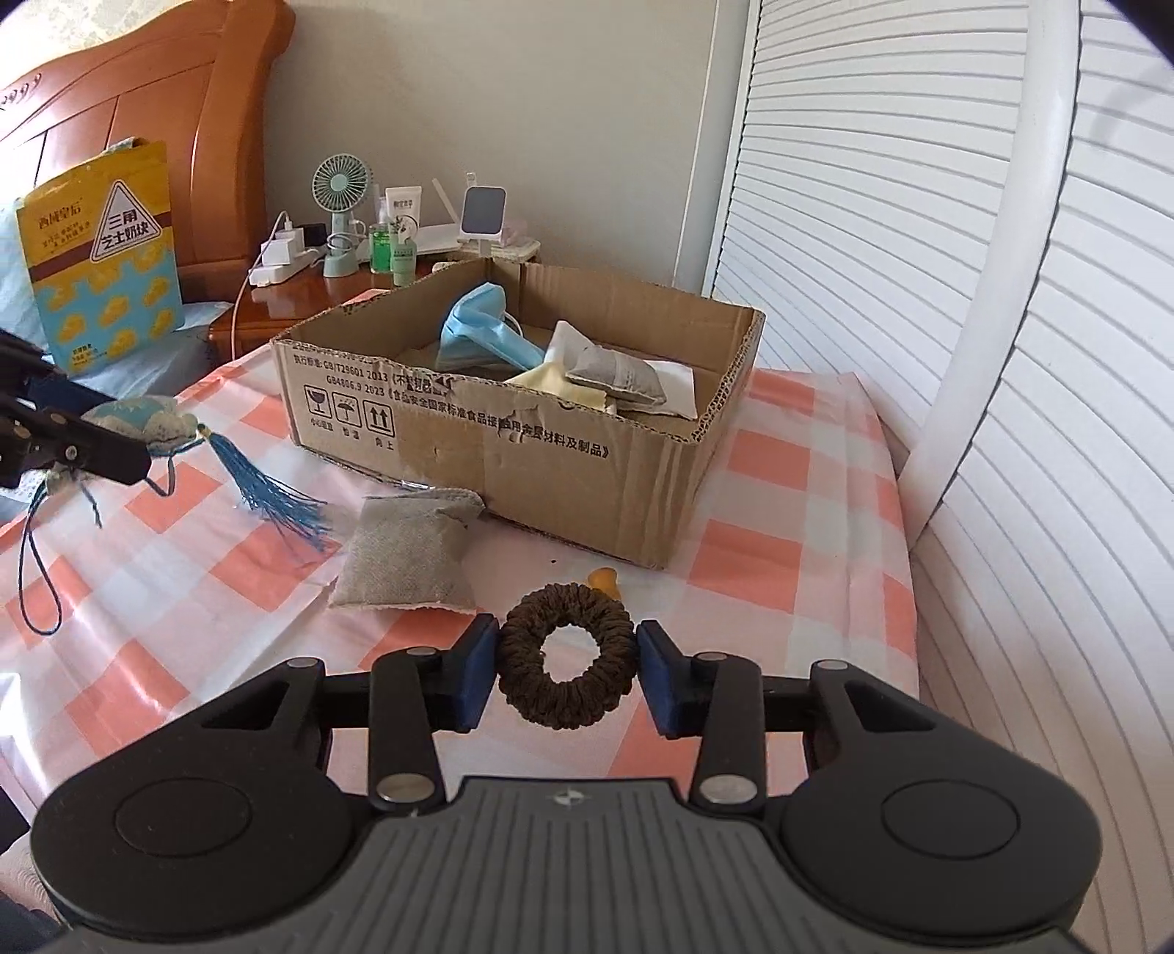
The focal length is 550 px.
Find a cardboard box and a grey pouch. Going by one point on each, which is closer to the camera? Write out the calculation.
Cardboard box: at (588, 478), depth ~ 24.7 cm
Grey pouch: at (629, 379), depth ~ 34.1 cm
Comparison: 24.7 < 34.1
Answer: cardboard box
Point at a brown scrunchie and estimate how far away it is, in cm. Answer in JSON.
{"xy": [577, 704], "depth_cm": 12.2}
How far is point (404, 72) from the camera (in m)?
0.750
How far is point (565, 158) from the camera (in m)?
0.887
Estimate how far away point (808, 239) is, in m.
0.597
